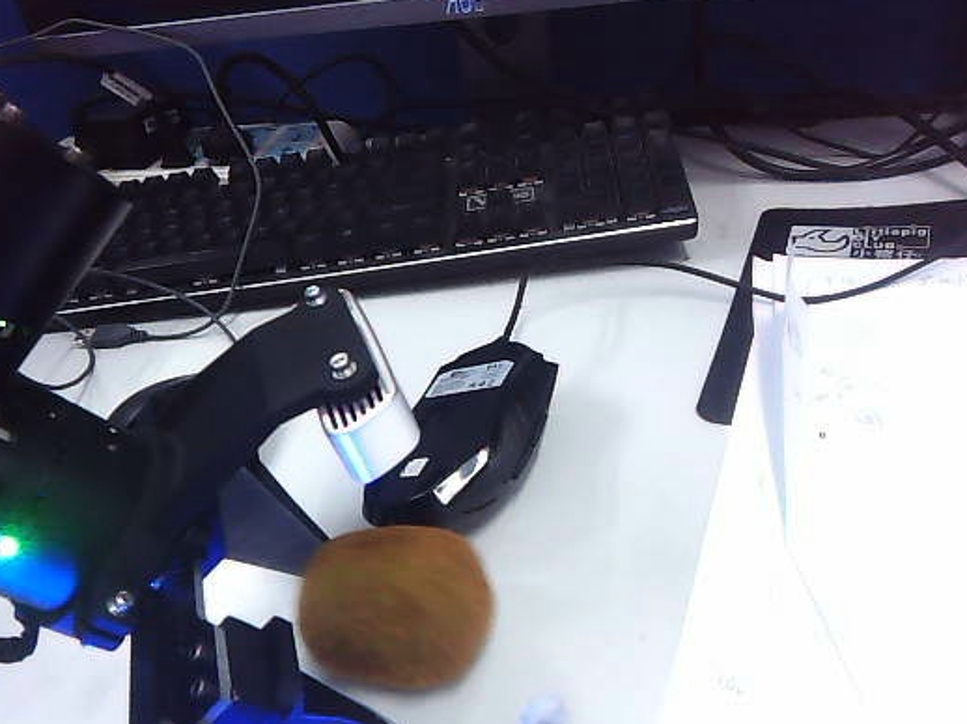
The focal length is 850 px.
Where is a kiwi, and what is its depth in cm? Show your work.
Pixel: (394, 611)
Edges: (299, 608), (491, 608)
Apparent size = 491 - 299 = 192 px
Actual size: about 6.8 cm
Distance from the camera = focal length * actual size / apparent size = 850 * 6.8 / 192 = 30.1 cm
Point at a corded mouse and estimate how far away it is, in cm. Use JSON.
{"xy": [482, 415], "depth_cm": 35.1}
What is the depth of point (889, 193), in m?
0.527
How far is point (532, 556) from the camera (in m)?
0.350
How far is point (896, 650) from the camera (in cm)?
29.2
